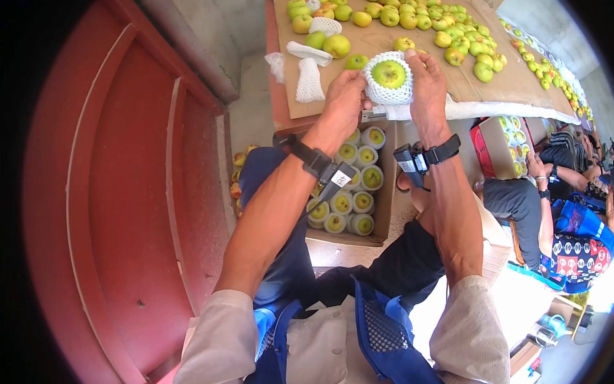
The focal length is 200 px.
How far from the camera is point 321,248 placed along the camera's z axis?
77.8cm

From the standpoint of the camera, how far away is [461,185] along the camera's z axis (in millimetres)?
241

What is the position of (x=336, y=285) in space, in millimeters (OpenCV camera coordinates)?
(69, 230, 453)

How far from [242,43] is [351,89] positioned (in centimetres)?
97.1

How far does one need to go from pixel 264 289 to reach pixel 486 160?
1.074 m

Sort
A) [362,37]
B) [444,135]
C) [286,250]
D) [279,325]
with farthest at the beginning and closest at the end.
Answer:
[362,37] > [286,250] > [444,135] > [279,325]

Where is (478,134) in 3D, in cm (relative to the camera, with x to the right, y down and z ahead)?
(84.3, -30.4, 69.1)

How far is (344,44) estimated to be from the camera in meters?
0.385

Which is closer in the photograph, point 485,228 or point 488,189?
point 488,189

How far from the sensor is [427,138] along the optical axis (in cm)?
26.2

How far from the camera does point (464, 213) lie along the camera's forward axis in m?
0.241

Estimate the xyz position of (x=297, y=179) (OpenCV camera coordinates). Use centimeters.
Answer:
(-1.4, -1.8, 27.9)

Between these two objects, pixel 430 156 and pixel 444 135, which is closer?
pixel 444 135

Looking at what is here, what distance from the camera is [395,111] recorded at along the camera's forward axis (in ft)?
1.260

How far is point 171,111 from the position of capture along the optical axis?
0.475 meters

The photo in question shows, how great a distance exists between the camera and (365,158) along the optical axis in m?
0.650

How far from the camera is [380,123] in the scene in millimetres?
662

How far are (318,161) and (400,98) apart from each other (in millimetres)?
171

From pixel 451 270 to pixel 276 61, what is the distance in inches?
23.27

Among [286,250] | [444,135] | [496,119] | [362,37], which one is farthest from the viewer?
[496,119]

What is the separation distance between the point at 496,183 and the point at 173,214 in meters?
0.944

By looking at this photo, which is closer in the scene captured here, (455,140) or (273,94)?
(455,140)

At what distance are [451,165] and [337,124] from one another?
0.188 metres
